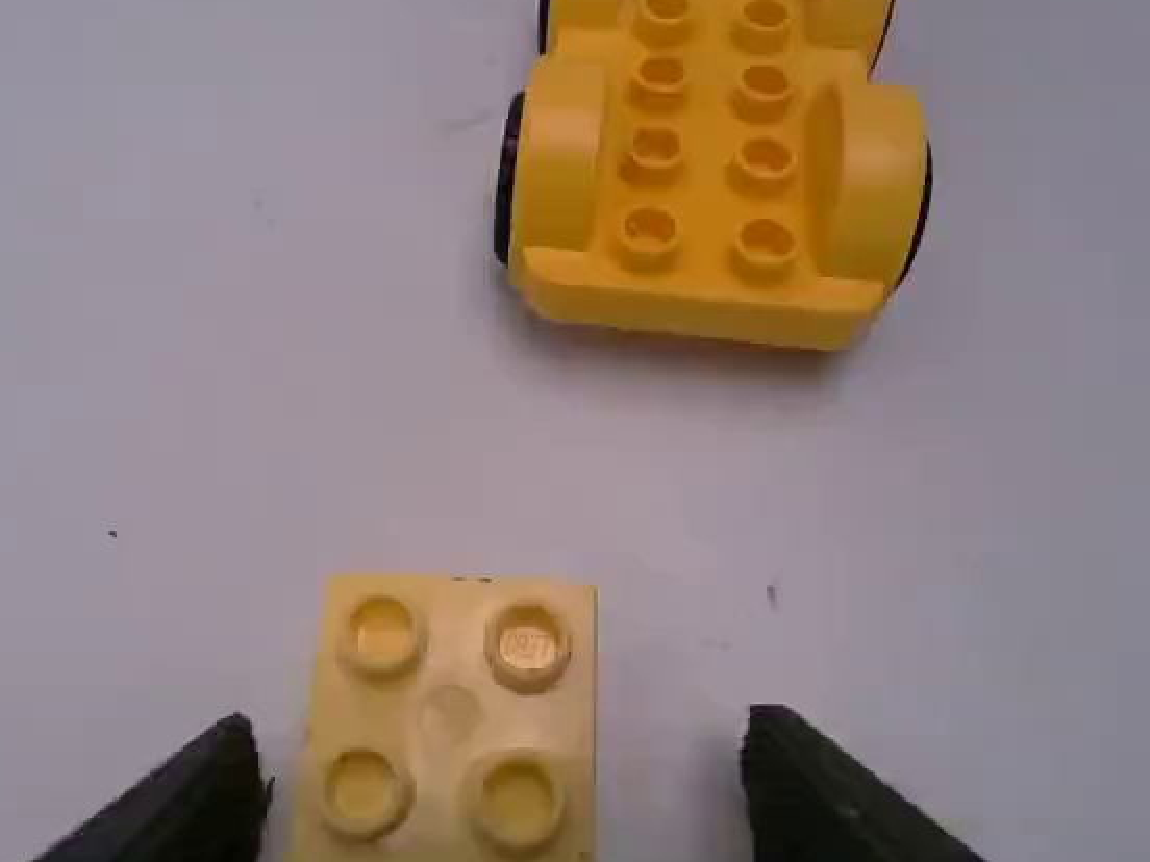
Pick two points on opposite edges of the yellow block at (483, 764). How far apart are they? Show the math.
Real span: about 3.2 cm
Edge pixels: (300, 762), (592, 766)
Span in pixels = sqrt((592 - 300)^2 + (766 - 762)^2) = 292 px
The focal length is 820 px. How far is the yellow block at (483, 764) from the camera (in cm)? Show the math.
Distance = focal length * real span / span in pixels = 820 * 3.2 / 292 = 9.0 cm
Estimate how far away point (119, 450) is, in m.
0.128
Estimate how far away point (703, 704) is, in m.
0.110
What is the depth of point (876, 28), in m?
0.132
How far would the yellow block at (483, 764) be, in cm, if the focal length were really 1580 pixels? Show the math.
Distance = focal length * real span / span in pixels = 1580 * 3.2 / 292 = 17.3 cm
